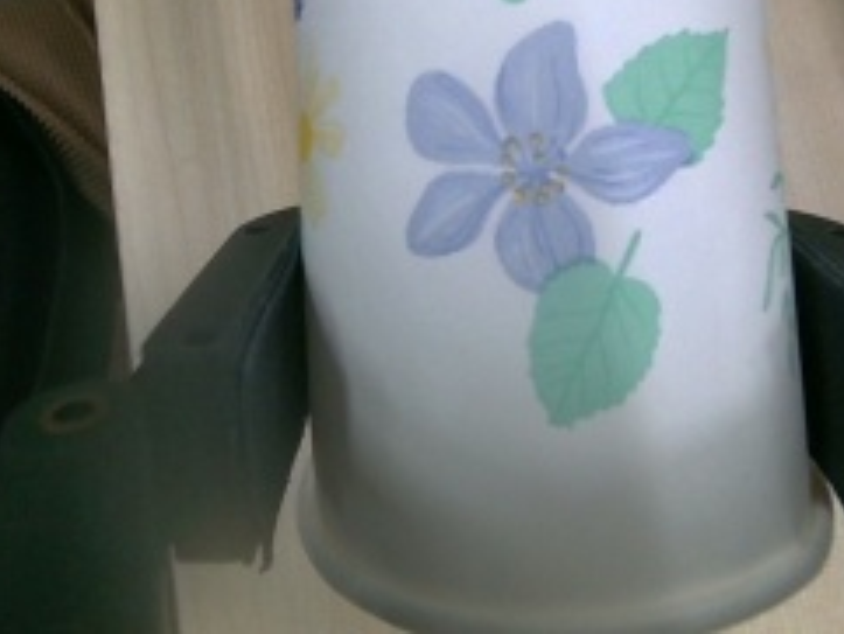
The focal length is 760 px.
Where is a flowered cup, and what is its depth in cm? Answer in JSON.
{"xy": [562, 485], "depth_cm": 5.9}
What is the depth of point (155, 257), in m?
0.173
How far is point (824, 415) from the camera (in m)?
0.073
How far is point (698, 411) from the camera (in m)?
0.060
